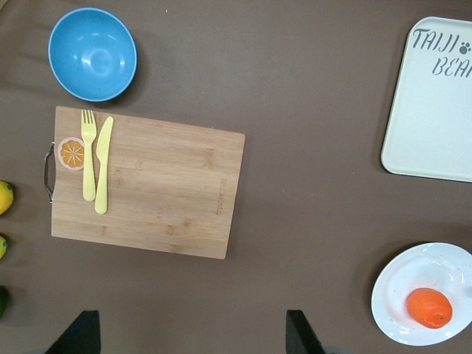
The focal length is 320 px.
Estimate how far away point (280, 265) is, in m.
0.62
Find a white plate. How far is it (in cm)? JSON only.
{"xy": [440, 267], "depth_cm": 63.0}
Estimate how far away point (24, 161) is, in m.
0.57
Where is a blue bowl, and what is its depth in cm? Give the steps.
Pixel: (92, 51)
Endpoints: (48, 55), (136, 55)
Span in the image = 136 - 48 = 88 px
Actual span ~ 13.5 cm
Distance = focal length * actual span / span in the image = 320 * 13.5 / 88 = 49.1 cm
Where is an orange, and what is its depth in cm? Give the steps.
Pixel: (429, 307)
Endpoints: (418, 322), (440, 292)
Span in the image = sqrt((440 - 418)**2 + (322 - 292)**2) = 37 px
Actual span ~ 7.4 cm
Distance = focal length * actual span / span in the image = 320 * 7.4 / 37 = 64.0 cm
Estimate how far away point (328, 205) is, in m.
0.60
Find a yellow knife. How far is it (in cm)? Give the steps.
Pixel: (103, 143)
Endpoints: (99, 213), (105, 121)
Span in the image = sqrt((105 - 99)**2 + (213 - 121)**2) = 92 px
Actual span ~ 16.5 cm
Distance = focal length * actual span / span in the image = 320 * 16.5 / 92 = 57.4 cm
